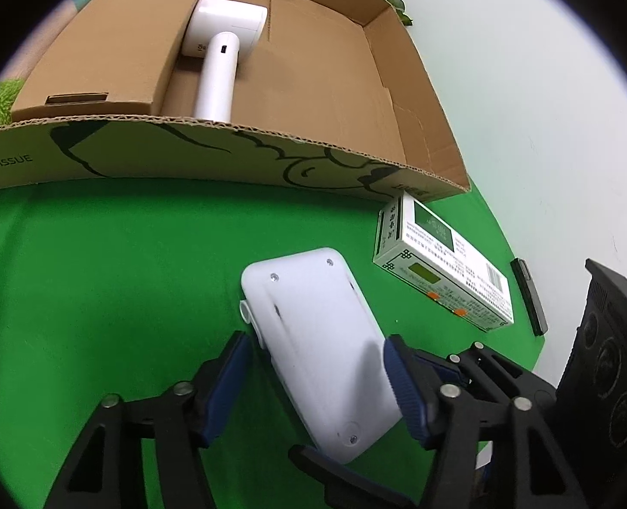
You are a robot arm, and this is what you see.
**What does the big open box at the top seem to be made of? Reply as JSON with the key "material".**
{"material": "cardboard"}

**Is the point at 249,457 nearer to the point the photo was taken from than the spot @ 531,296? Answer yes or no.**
yes

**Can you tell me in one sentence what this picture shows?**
A black robotic gripper is reaching around a white rounded rectangular device on a green surface, with an open cardboard box holding a white object and a small printed carton nearby.

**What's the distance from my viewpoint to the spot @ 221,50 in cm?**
13 cm

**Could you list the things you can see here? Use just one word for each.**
Box, carton, device, gripper, tablecloth, wall

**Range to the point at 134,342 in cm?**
11 cm

